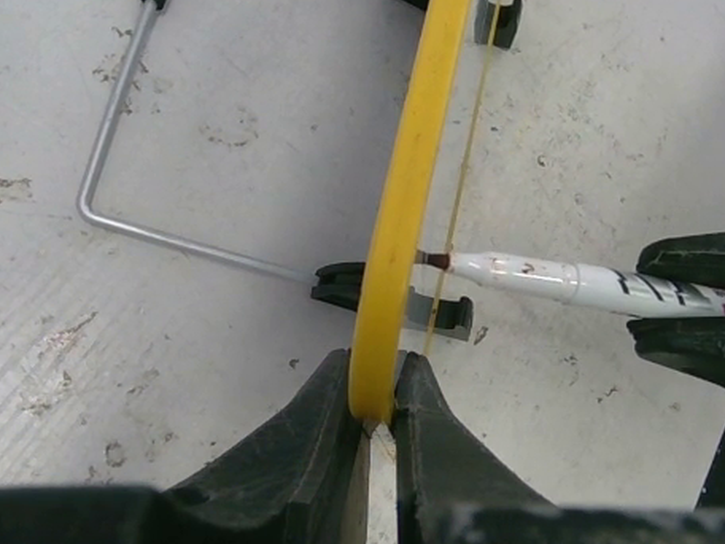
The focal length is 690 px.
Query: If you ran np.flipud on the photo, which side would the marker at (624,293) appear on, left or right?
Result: right
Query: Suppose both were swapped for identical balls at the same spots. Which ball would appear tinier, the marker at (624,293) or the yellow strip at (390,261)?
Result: the marker
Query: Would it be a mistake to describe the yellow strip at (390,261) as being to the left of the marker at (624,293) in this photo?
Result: no
